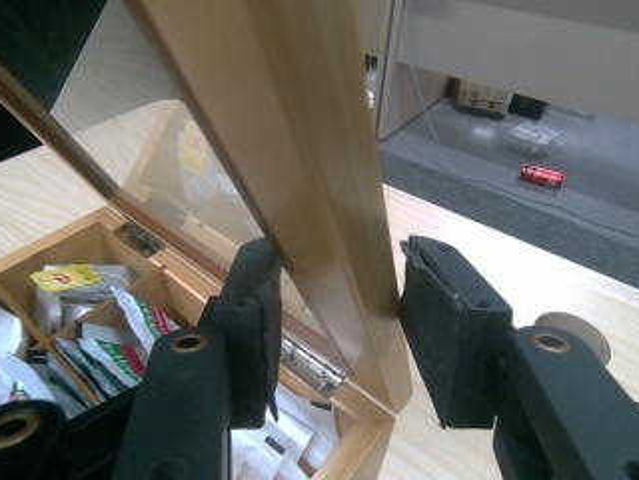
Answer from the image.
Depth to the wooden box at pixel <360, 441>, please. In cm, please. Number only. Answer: 17.6
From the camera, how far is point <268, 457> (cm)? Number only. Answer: 18.3
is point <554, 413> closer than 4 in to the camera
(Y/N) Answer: Y
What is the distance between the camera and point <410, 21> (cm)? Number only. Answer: 146.4
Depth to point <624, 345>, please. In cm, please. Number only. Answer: 30.9
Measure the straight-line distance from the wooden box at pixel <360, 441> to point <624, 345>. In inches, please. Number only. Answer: 9.3
